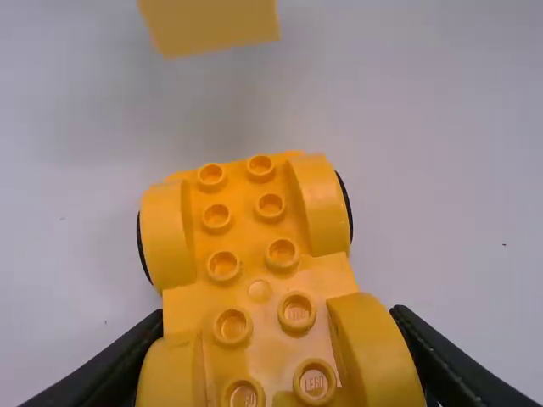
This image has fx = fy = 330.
how far is the spot at x=95, y=261 from the block @ x=213, y=24 in real life
Answer in inches. Format: JSON
Answer: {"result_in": 3.5}
Tell me how far it is between the spot at x=58, y=207 and the spot at x=318, y=81. Answer in inches. Format: JSON
Answer: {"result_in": 5.3}
Is the spot at x=404, y=381 nearer to the point the photo was taken from than the spot at x=58, y=207? Format: JSON
Answer: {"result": true}
In three-dimensional space, how far apart are the spot at x=404, y=381 and the spot at x=382, y=348 in inches? Format: JSON
Answer: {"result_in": 0.3}
The block @ x=213, y=24 is how far from the camera in inches? Format: JSON
Answer: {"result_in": 3.3}
